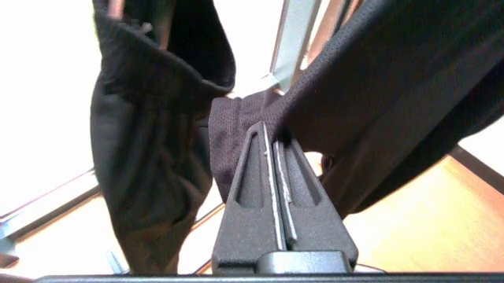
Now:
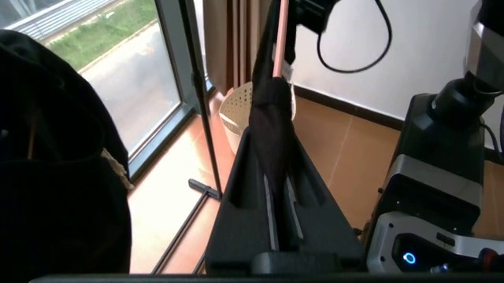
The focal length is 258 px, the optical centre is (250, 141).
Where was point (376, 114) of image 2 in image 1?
[484, 166]
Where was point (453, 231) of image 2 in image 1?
out of view
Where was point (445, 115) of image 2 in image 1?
out of view
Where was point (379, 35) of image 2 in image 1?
out of view
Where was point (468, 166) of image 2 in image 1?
out of view
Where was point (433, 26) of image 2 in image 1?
out of view
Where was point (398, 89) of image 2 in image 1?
out of view
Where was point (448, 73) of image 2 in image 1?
out of view
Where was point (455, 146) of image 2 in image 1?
out of view
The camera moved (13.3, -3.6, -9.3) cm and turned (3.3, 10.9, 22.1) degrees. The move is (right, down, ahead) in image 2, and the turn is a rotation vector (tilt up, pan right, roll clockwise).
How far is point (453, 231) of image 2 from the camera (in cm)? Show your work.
In image 1: out of view, so can't triangulate
Depth: about 43.8 cm
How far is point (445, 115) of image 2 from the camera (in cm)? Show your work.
In image 1: out of view, so can't triangulate
Depth: about 52.4 cm
